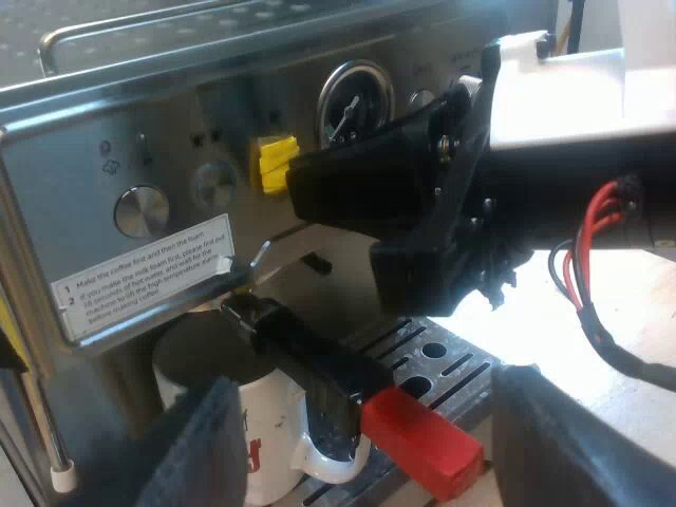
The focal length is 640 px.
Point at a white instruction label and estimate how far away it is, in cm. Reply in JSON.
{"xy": [136, 277], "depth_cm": 23.5}
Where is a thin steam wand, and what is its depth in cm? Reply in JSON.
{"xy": [49, 445], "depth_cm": 35.0}
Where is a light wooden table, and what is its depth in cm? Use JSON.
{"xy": [634, 317], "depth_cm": 60.7}
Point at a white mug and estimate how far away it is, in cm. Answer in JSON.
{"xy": [273, 438], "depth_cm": 34.9}
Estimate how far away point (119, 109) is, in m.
0.21
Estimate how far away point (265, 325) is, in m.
0.30
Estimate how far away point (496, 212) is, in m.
0.22
